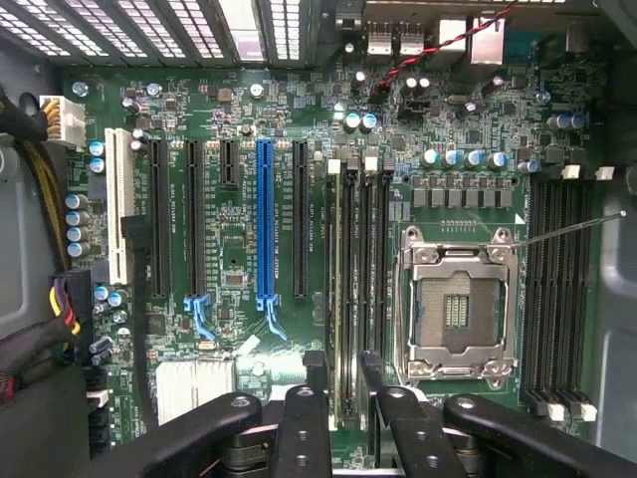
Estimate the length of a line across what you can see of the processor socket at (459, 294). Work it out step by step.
Real size ≈ 8.3 cm
Opposite edges: (459, 244), (459, 378)
Size in the image = 378 - 244 = 134 px
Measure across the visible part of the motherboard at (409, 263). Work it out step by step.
Real size ≈ 31.9 cm
Opposite edges: (75, 258), (595, 266)
Size in the image = √((595 - 75)² + (266 - 258)²) = 520 px
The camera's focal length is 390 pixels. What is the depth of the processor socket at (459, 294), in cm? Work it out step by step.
Depth = focal length × real size / size in the image = 390 × 8.3 / 134 = 24.2 cm
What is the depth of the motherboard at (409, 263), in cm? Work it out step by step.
Depth = focal length × real size / size in the image = 390 × 31.9 / 520 = 23.9 cm
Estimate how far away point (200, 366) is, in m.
0.230
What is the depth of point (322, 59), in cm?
22.7
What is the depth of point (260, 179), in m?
0.222
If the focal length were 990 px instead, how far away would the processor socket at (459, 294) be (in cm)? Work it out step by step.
Depth = focal length × real size / size in the image = 990 × 8.3 / 134 = 61.3 cm
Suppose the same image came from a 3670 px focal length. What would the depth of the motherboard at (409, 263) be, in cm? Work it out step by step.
Depth = focal length × real size / size in the image = 3670 × 31.9 / 520 = 225.1 cm
